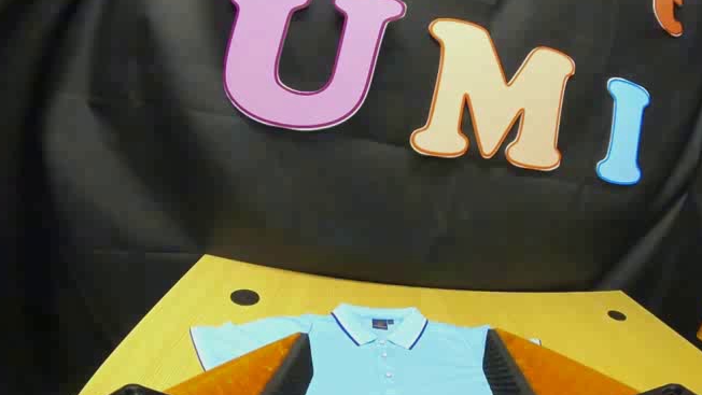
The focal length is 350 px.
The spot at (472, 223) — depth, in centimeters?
Depth: 64.2 cm.

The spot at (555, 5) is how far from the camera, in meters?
Roughly 0.515 m from the viewpoint.

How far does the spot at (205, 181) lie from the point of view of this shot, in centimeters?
61.7 cm or so.

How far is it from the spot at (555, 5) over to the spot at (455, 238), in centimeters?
Around 60.0 cm, point to point.

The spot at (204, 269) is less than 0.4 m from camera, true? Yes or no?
No.

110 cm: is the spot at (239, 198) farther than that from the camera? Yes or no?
No.

